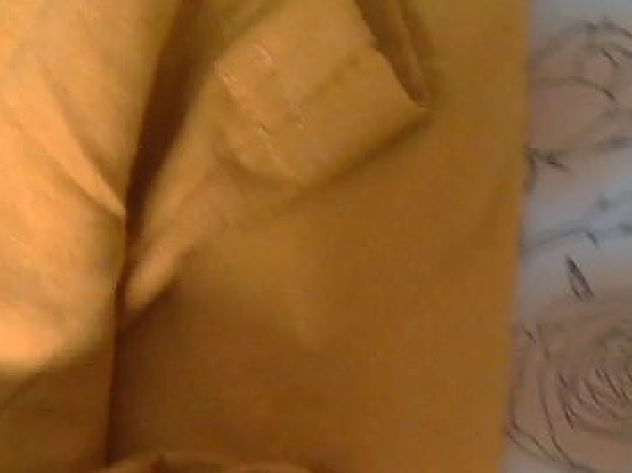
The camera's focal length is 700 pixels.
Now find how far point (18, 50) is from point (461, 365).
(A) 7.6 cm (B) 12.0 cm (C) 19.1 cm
A
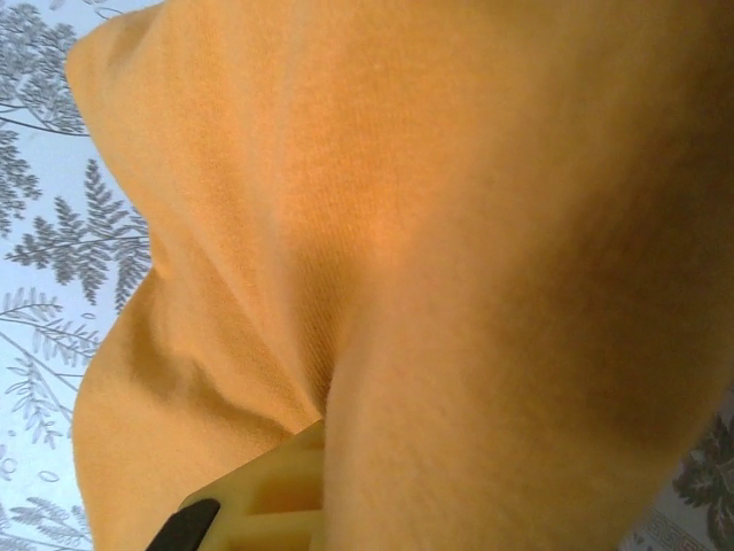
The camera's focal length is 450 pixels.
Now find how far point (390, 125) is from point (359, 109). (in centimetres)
0.5 cm
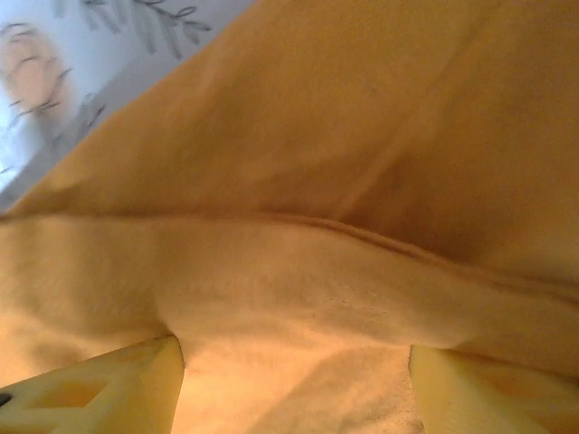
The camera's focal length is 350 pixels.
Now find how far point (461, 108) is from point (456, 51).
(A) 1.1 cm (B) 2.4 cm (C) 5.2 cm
A
